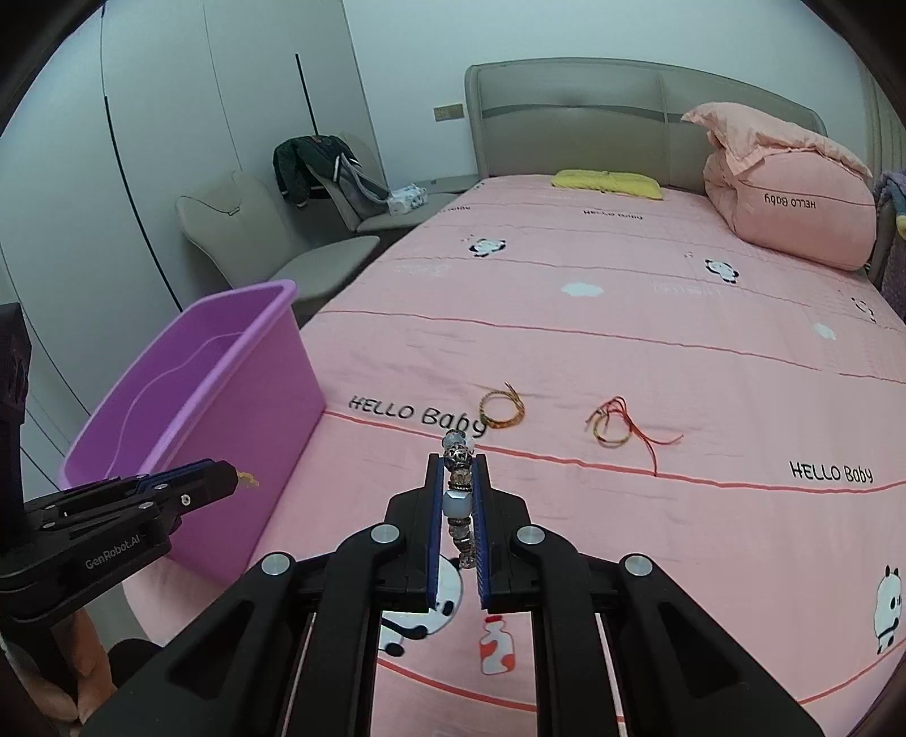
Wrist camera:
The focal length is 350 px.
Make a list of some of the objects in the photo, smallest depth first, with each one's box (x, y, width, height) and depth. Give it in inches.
1. purple storage box: [59, 281, 267, 303], 11.2 in
2. red string bracelet: [586, 396, 97, 80], 15.0 in
3. grey chair: [176, 171, 204, 154], 37.2 in
4. yellow pillow: [552, 170, 111, 30], 44.0 in
5. white tissue pack: [387, 184, 41, 31], 48.8 in
6. grey chair: [309, 167, 148, 67], 51.5 in

